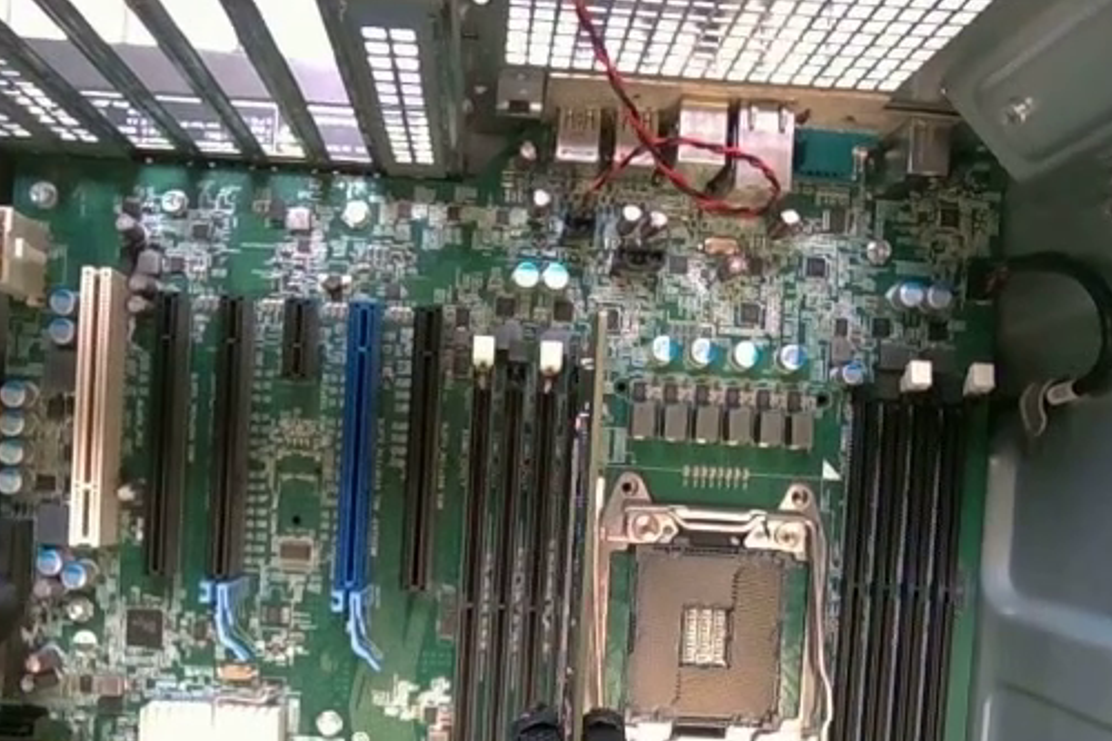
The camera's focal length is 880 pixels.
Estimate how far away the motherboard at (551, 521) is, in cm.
28.6
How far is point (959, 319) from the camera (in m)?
0.288
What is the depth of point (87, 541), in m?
0.267
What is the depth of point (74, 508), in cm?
26.6
